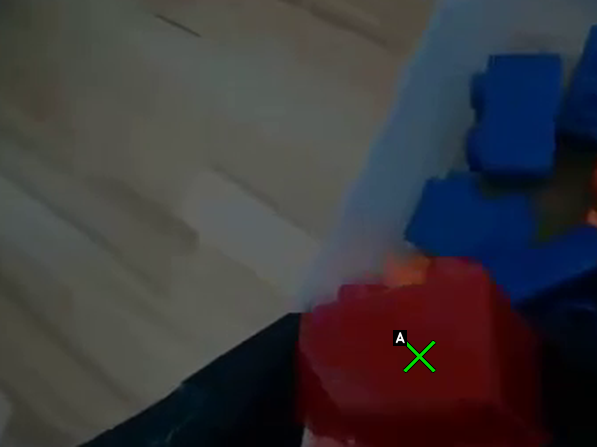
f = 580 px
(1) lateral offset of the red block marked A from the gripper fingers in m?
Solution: Left: 0.004 metres.
